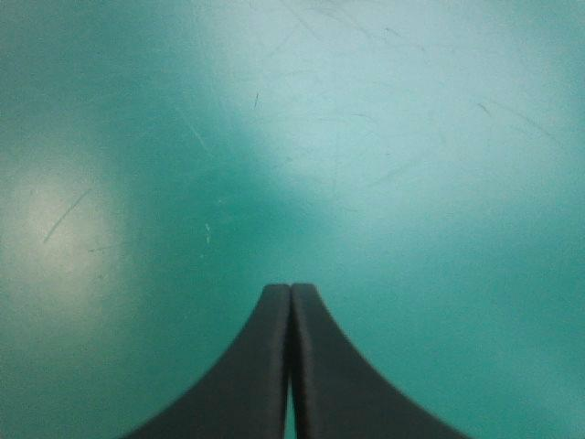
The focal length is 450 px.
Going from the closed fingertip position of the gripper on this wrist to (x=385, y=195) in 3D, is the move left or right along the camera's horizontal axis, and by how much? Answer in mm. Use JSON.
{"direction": "right", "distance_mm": 47}

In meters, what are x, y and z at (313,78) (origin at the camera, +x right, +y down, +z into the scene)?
(0.012, -0.057, 0.217)

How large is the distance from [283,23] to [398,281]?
0.14 metres

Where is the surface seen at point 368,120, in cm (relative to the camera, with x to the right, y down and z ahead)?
(3.9, -3.8, 22.3)

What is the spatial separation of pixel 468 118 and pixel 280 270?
122 mm

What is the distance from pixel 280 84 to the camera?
0.22m

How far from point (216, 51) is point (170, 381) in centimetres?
16.1

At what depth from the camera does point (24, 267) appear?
20.8cm

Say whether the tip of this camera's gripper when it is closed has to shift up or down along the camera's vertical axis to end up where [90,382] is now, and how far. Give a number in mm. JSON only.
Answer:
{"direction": "down", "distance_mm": 57}

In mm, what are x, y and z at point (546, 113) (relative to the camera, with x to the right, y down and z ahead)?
(132, -43, 234)

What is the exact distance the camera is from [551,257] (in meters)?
0.24

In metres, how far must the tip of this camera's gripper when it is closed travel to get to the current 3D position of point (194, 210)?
0.11

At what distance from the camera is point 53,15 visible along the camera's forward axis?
0.20 meters

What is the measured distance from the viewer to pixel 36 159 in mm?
204

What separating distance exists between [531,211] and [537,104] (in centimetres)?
5.5

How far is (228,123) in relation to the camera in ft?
0.70

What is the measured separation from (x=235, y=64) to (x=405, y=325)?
15.7 centimetres

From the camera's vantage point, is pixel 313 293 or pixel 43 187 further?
pixel 43 187

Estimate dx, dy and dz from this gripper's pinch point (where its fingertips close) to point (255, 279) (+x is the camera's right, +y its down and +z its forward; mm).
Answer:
(-18, 9, 103)

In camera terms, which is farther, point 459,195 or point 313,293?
point 459,195

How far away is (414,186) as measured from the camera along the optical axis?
0.753ft

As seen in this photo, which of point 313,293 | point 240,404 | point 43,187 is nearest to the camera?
point 240,404

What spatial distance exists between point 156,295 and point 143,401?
0.05 meters

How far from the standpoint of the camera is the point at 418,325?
237 millimetres

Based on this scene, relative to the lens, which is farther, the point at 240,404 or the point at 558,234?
the point at 558,234

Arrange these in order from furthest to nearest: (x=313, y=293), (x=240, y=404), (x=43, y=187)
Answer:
(x=43, y=187), (x=313, y=293), (x=240, y=404)

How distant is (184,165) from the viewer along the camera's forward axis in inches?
8.40
